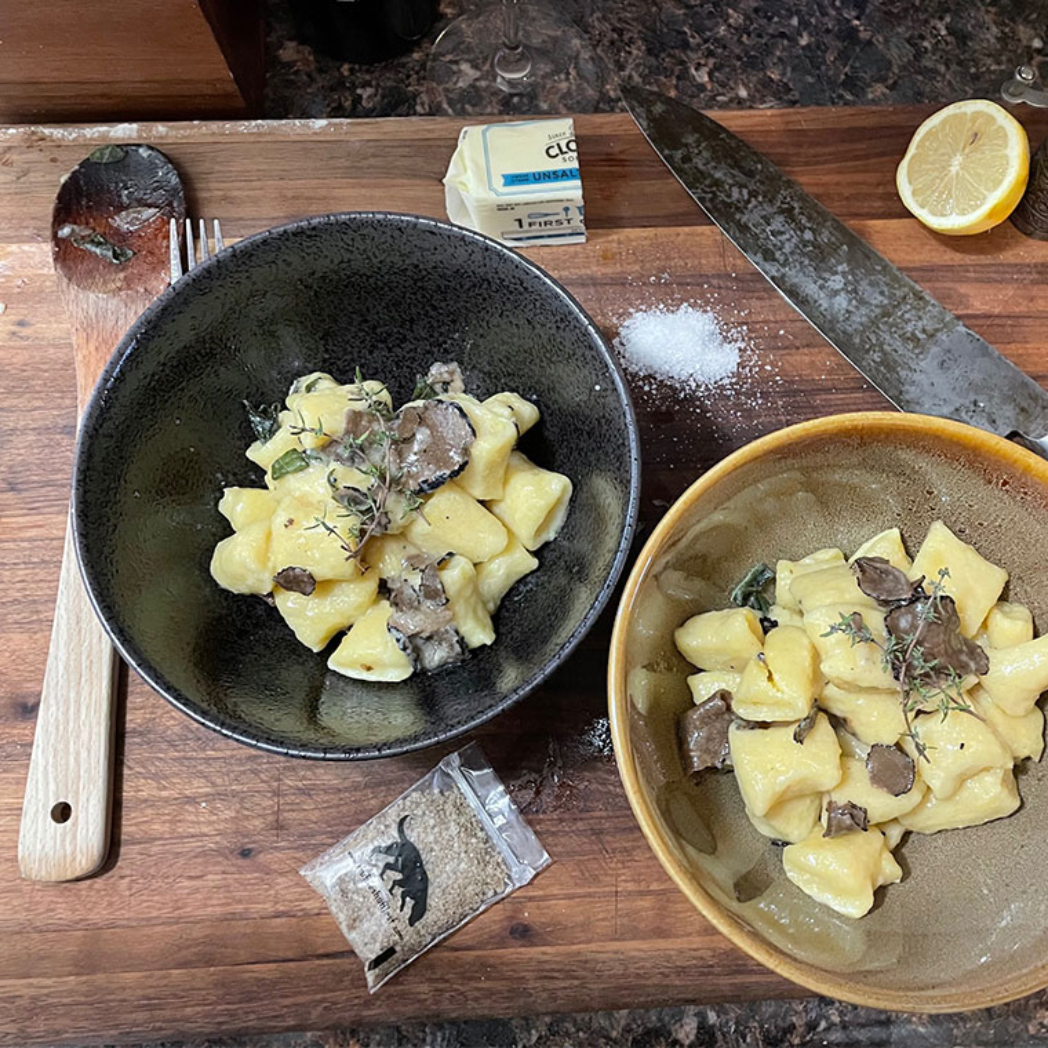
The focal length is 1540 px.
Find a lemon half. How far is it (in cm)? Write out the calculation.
Pixel: (965, 168)
Edges: (921, 221), (1010, 113)
Size in pixels = √((1010 − 921)² + (221 − 113)²) = 140 px
Real size ≈ 5.8 cm
Distance = focal length × real size / size in pixels = 1540 × 5.8 / 140 = 63.8 cm
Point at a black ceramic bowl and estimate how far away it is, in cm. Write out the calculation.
Pixel: (207, 437)
Edges: (112, 632), (571, 301)
Size in pixels = √((571 − 112)² + (632 − 301)²) = 566 px
Real size ≈ 21.1 cm
Distance = focal length × real size / size in pixels = 1540 × 21.1 / 566 = 57.4 cm
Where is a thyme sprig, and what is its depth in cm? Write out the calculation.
Pixel: (913, 661)
Edges: (858, 611), (927, 759)
Size in pixels = √((927 − 858)² + (759 − 611)²) = 163 px
Real size ≈ 5.6 cm
Distance = focal length × real size / size in pixels = 1540 × 5.6 / 163 = 52.9 cm
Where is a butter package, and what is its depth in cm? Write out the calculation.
Pixel: (517, 182)
Edges: (448, 166), (581, 197)
Size in pixels = √((581 − 448)² + (197 − 166)²) = 137 px
Real size ≈ 5.6 cm
Distance = focal length × real size / size in pixels = 1540 × 5.6 / 137 = 62.9 cm
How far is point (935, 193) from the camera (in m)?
0.65
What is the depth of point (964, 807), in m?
0.54
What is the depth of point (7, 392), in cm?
63.4
